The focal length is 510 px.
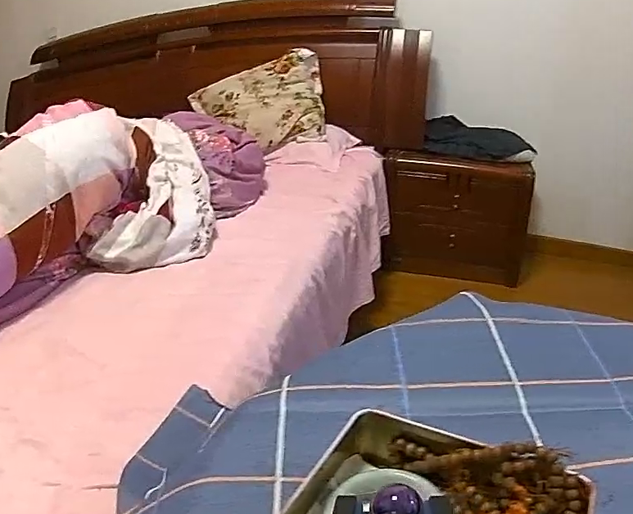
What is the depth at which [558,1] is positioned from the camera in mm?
1688

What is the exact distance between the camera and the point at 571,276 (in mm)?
1910

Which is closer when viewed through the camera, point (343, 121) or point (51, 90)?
point (343, 121)

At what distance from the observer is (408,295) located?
173.2 centimetres

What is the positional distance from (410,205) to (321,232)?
0.739m

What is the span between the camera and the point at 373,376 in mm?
378

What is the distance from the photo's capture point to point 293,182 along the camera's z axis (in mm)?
1466

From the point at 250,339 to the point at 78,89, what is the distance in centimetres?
193.8

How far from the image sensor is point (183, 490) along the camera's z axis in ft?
0.945

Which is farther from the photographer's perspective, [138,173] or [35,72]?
[35,72]

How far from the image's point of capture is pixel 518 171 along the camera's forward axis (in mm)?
1653

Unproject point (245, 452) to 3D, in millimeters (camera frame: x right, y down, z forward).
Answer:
(-49, 125, 310)

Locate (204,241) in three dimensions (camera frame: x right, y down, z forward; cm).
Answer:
(-22.6, -3.7, 100.8)

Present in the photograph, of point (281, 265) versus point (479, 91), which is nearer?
point (281, 265)

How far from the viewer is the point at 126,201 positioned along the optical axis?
41.23 inches

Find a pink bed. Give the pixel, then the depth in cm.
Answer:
(95,407), 57.7 cm

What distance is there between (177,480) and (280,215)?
0.935 meters

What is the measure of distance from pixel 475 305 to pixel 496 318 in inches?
1.19

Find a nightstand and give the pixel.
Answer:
[455, 211]
